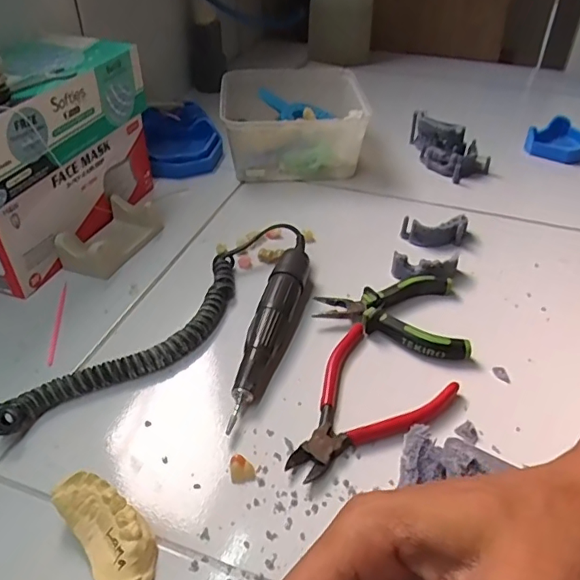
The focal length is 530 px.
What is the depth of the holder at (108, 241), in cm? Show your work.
Edges: (65, 269), (153, 206)
Real size parallel to the image plane ≈ 9.8 cm
Size in pixels = √((153 − 65)² + (269 − 206)²) = 108 px
Depth = focal length × real size ÷ size in pixels = 530 × 9.8 ÷ 108 = 48.1 cm
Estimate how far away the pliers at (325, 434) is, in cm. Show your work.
Edges: (284, 469), (459, 385)
Real size parallel to the image plane ≈ 12.6 cm
Size in pixels = √((459 − 284)² + (469 − 385)²) = 194 px
Depth = focal length × real size ÷ size in pixels = 530 × 12.6 ÷ 194 = 34.4 cm
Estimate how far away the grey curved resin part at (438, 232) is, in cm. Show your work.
Edges: (400, 232), (466, 230)
Real size parallel to the image plane ≈ 6.3 cm
Size in pixels = √((466 − 400)² + (232 − 230)²) = 66 px
Depth = focal length × real size ÷ size in pixels = 530 × 6.3 ÷ 66 = 50.6 cm
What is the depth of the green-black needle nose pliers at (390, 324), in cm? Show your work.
Edges: (312, 316), (470, 356)
Real size parallel to the image plane ≈ 12.7 cm
Size in pixels = √((470 − 312)² + (356 − 316)²) = 163 px
Depth = focal length × real size ÷ size in pixels = 530 × 12.7 ÷ 163 = 41.3 cm
